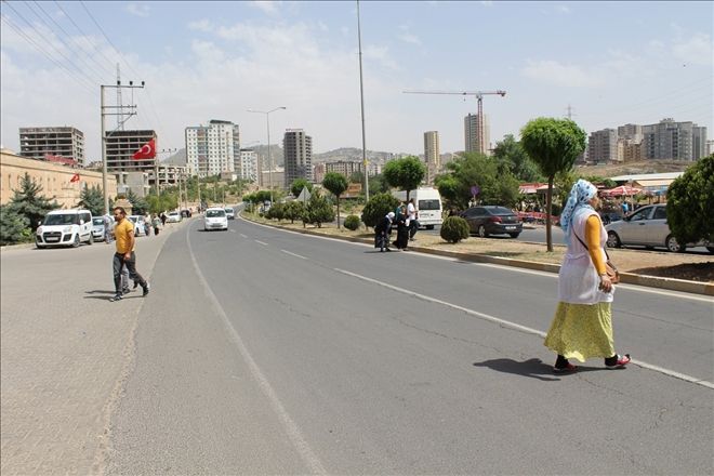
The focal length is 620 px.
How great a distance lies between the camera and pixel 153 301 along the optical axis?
40.0ft

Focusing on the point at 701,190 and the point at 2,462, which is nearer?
the point at 2,462

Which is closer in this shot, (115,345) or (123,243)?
(115,345)

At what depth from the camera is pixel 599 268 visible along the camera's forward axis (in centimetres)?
567

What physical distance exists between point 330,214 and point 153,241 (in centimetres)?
1212

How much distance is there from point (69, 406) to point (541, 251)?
603 inches

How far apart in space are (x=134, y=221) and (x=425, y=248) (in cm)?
2945

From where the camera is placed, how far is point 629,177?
184 feet

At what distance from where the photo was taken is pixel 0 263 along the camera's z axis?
77.2ft

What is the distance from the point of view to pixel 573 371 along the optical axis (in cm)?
607

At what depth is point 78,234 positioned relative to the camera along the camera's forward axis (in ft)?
111

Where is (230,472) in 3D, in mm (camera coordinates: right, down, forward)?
(-826, 1535, 4074)

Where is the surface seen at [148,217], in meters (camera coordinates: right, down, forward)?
(-18.93, -1.82, 56.50)

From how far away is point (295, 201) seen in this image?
56875 millimetres

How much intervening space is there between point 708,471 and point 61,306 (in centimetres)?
1109

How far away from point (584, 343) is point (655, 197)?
5433cm

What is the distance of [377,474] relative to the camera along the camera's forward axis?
13.0 ft

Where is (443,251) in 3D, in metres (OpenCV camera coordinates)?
(2.86, 0.45, 20.69)

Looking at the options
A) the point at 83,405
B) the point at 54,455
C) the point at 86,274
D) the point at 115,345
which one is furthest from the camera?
the point at 86,274

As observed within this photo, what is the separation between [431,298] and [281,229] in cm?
3841

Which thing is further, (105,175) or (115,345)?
(105,175)

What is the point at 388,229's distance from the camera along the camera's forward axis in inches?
901

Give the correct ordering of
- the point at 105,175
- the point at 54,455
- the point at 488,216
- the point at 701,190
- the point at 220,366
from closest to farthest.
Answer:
the point at 54,455 → the point at 220,366 → the point at 701,190 → the point at 488,216 → the point at 105,175
